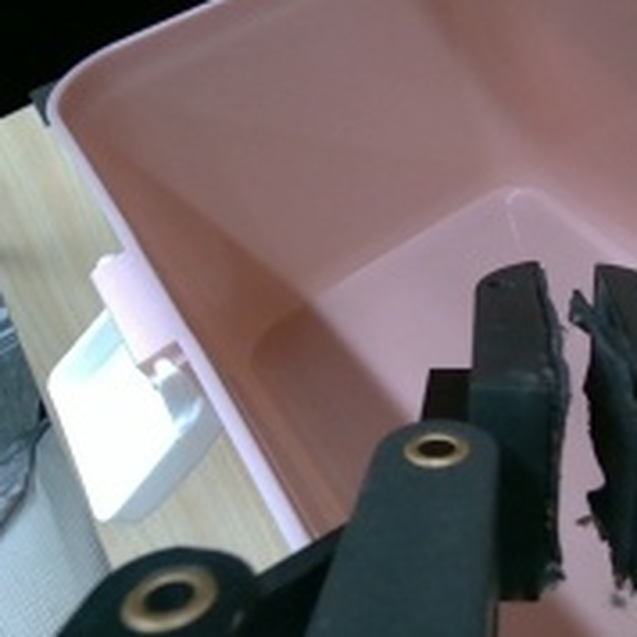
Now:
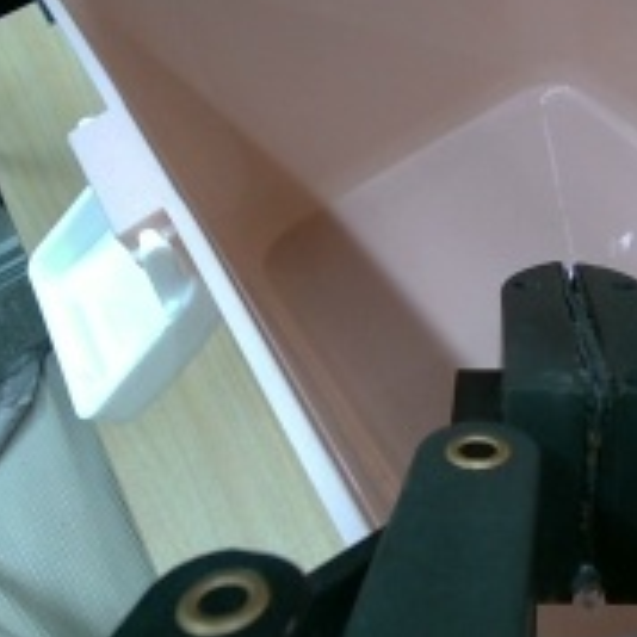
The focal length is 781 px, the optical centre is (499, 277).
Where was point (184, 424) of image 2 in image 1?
[175, 513]
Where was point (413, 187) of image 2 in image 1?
[389, 284]
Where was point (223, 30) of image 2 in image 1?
[216, 154]
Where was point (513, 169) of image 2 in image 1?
[481, 266]
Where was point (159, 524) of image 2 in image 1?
hidden
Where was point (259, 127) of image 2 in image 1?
[247, 235]
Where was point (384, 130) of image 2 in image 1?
[362, 232]
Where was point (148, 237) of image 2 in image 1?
[163, 365]
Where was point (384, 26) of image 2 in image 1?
[361, 143]
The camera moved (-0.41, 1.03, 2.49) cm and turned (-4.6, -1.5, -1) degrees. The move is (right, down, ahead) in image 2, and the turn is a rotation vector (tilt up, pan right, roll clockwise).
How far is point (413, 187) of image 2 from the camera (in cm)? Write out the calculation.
Match in image 1: (389, 284)
Lens distortion: small
With the camera's turn undone = (389, 284) rotated by (4.6, 1.5, 1) degrees = (410, 220)
Shift in y = 220 - 187 = 33 px
Pixels from centre = 220 - 277 = -57 px
Depth = (focal length × move down - pixels from centre × move ahead) / shift = (781 × 1.03 - (-57) × 2.49) / 33 = (804.43 - (-141.93)) / 33 = 946.36 / 33 = 28.7 cm
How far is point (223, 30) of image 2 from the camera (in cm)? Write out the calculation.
Match in image 1: (216, 154)
Lens distortion: small
With the camera's turn undone = (216, 154) rotated by (4.6, 1.5, 1) degrees = (237, 85)
Shift in y = 85 - 30 = 55 px
Pixels from centre = 85 - 277 = -192 px
Depth = (focal length × move down - pixels from centre × move ahead) / shift = (781 × 1.03 - (-192) × 2.49) / 55 = (804.43 - (-478.08)) / 55 = 1282.51 / 55 = 23.3 cm
